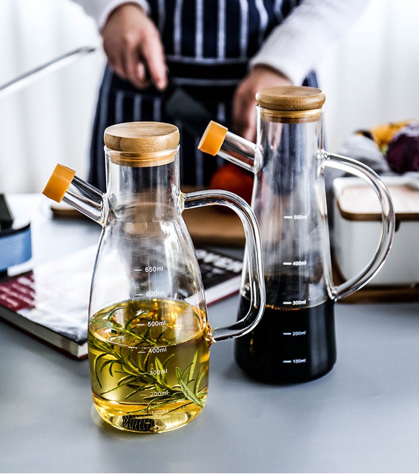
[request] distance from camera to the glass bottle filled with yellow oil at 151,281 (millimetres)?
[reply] 765 millimetres
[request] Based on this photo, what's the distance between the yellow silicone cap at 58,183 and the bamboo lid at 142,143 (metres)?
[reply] 0.076 metres
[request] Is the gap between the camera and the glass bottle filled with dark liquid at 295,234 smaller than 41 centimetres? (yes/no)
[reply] no
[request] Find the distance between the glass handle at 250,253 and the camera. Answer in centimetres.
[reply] 79.5 centimetres
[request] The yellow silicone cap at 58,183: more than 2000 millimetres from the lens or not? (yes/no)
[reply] no
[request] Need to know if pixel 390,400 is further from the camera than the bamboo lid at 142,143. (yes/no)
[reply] yes
